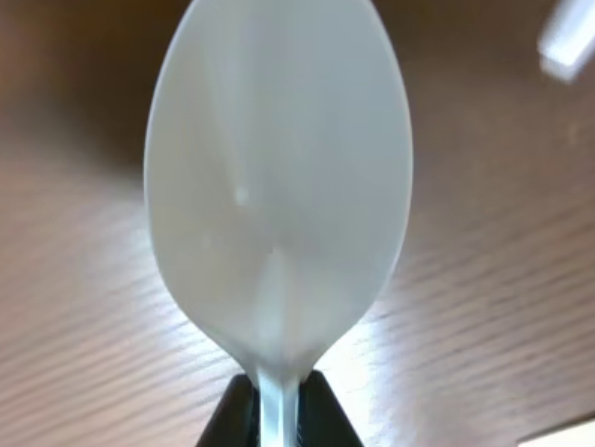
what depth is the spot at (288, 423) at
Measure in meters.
The depth is 0.087 meters.
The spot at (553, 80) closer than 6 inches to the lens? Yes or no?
yes
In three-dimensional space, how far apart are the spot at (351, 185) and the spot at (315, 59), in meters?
Around 0.024 meters.
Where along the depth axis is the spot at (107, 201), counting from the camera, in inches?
Estimated at 4.2 inches.
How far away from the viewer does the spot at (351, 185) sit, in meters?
Looks like 0.092 meters.
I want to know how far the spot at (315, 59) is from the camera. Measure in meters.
0.085 meters or so.
